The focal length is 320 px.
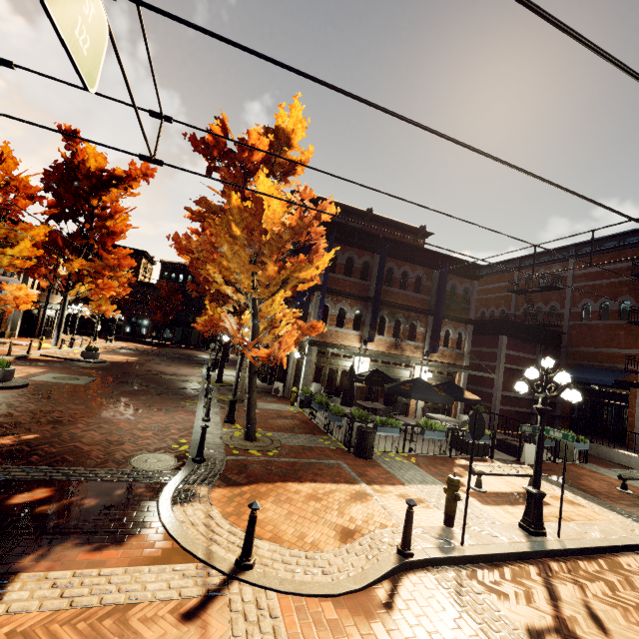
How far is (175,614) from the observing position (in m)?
3.66

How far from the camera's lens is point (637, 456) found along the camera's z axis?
1466 centimetres

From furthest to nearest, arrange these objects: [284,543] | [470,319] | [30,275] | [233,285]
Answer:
[30,275] → [470,319] → [233,285] → [284,543]

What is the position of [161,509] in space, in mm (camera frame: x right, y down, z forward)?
(-2761, 3318, 5574)

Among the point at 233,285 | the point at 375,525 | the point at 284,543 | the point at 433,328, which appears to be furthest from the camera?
the point at 433,328

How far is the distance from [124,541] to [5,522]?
5.81ft

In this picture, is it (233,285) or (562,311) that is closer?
(233,285)

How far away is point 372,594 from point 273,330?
23.3 ft

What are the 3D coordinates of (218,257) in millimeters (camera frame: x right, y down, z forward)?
(-2800, -1724, 8828)

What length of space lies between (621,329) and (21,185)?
33.0m

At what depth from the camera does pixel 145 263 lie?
57.8 m

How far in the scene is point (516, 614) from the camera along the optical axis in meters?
4.50

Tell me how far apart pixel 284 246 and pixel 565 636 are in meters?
9.36

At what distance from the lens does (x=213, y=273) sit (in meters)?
9.27

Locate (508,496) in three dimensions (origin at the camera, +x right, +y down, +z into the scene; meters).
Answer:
(5.12, 4.79, 8.64)

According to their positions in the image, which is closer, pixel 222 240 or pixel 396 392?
pixel 222 240

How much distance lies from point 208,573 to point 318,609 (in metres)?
1.54

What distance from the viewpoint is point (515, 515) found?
750 cm

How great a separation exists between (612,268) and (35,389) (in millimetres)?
29568

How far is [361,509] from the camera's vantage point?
21.6 feet

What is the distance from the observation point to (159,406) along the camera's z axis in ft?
41.3

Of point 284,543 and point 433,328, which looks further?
point 433,328

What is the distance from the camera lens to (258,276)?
881cm
